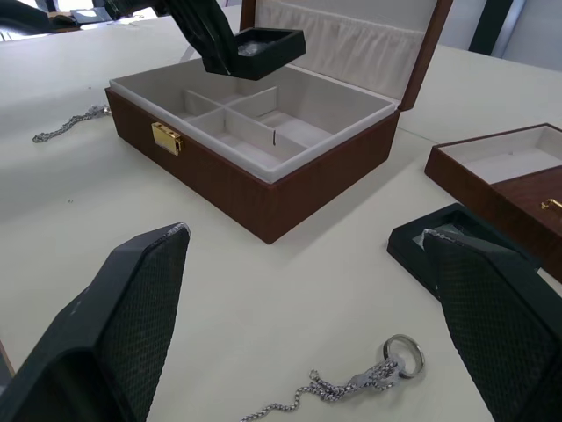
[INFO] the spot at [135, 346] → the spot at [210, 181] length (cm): 20
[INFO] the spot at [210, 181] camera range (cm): 26
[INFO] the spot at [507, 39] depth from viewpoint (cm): 96
